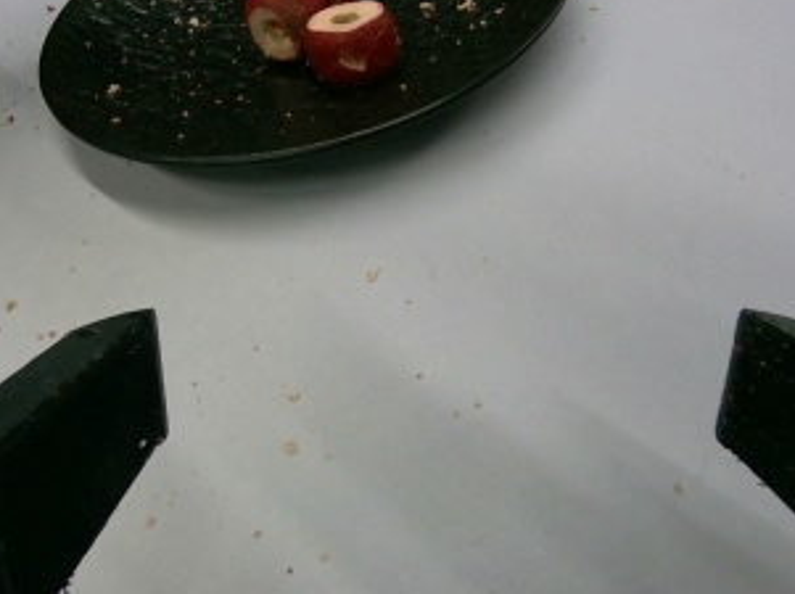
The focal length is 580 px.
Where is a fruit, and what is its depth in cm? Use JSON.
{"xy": [352, 35], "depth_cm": 17.9}
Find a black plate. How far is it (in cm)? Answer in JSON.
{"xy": [165, 88], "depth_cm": 21.2}
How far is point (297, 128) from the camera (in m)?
0.177
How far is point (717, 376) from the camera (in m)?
0.128
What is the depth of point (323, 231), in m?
0.174
